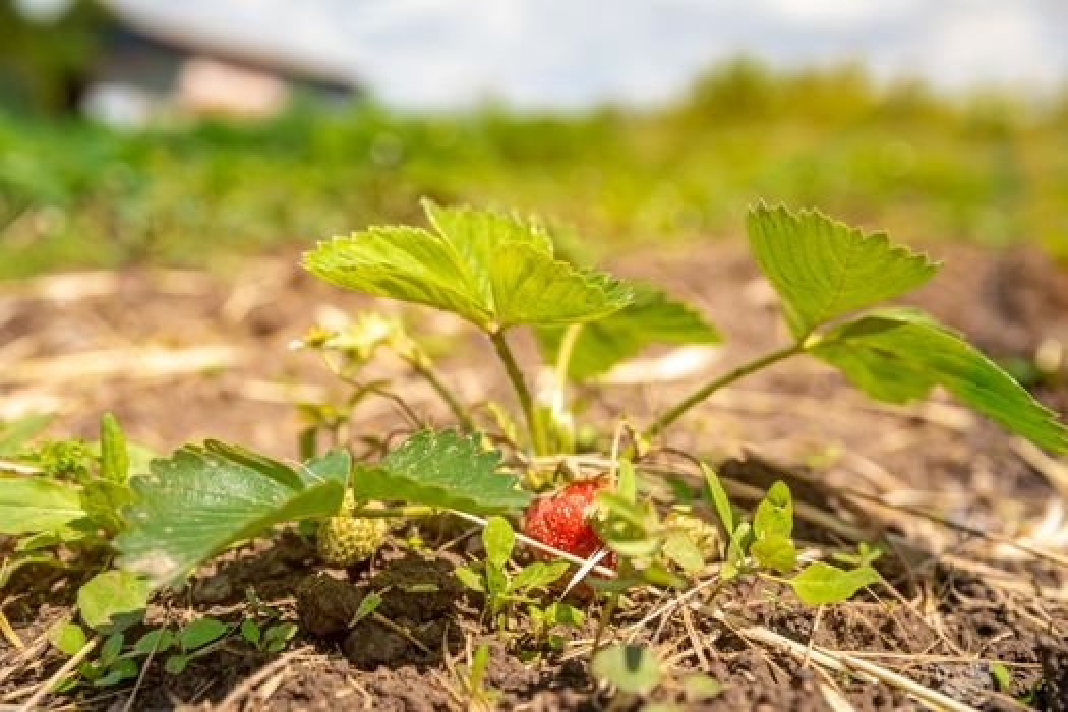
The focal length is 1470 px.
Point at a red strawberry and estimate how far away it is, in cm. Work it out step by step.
Pixel: (566, 519)
Edge pixels: (527, 507), (613, 556)
Apparent size = sqrt((613 - 527)^2 + (556 - 507)^2) = 99 px
Actual size ≈ 2.7 cm
Depth = focal length * actual size / apparent size = 1470 * 2.7 / 99 = 40.1 cm
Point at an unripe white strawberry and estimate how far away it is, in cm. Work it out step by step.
Pixel: (350, 536)
Edge pixels: (318, 550), (385, 519)
Apparent size = sqrt((385 - 318)^2 + (550 - 519)^2) = 74 px
Actual size ≈ 2.1 cm
Depth = focal length * actual size / apparent size = 1470 * 2.1 / 74 = 41.7 cm
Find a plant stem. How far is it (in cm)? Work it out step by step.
Pixel: (719, 385)
Edge pixels: (641, 434), (802, 342)
Apparent size = sqrt((802 - 641)^2 + (434 - 342)^2) = 185 px
Actual size ≈ 5.8 cm
Depth = focal length * actual size / apparent size = 1470 * 5.8 / 185 = 46.1 cm
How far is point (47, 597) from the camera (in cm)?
43.1
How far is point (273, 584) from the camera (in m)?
0.423
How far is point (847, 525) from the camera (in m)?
0.475
